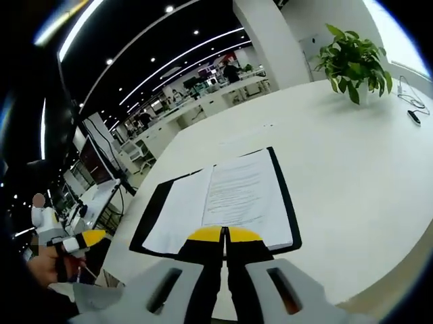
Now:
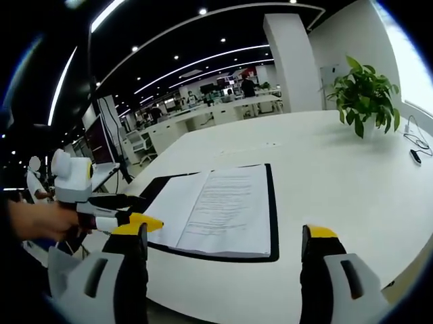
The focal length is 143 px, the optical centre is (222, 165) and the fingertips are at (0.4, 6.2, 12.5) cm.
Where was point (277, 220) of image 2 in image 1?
[292, 204]
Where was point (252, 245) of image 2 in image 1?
[272, 237]
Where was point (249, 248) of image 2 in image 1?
[271, 241]
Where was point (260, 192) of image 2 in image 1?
[268, 179]
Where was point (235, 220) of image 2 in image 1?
[250, 213]
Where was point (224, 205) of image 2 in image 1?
[235, 200]
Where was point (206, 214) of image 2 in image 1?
[218, 213]
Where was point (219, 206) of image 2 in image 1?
[230, 201]
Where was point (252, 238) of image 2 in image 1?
[271, 230]
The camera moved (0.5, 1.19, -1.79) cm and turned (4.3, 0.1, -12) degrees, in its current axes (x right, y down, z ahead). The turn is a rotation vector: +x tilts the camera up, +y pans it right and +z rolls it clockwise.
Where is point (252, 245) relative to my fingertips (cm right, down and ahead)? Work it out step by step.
Match in image 1: (272, 237)
Lens distortion: too large to triangulate
Estimated depth ≈ 21.9 cm
Right of the camera ≈ 5.2 cm
Down from the camera ≈ 13.9 cm
From the fingertips = (right, down, depth) − fingertips = (5.2, 13.9, 21.9) − (0.4, 6.2, 12.5) = (4.8, 7.7, 9.4) cm
Between the fingers? no
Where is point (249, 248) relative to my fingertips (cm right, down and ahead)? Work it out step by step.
Match in image 1: (271, 241)
Lens distortion: large, but it has little effect on this depth
Corrected for the turn = (271, 241) rotated by (-4.3, -0.1, 12) degrees = (254, 264)
Disparity in y = 264 − 248 = 16 px
Pixels from centre = 264 − 165 = 99 px
Depth = (focal length × move down − pixels from centre × move ahead) / disparity = (143 × 1.19 − 99 × (-1.79)) / 16 = (170.17 − (-177.21)) / 16 = 347.38 / 16 = 21.7 cm
Right of the camera ≈ 4.9 cm
Down from the camera ≈ 14.4 cm
From the fingertips = (right, down, depth) − fingertips = (4.9, 14.4, 21.7) − (0.4, 6.2, 12.5) = (4.5, 8.2, 9.2) cm
Between the fingers? no
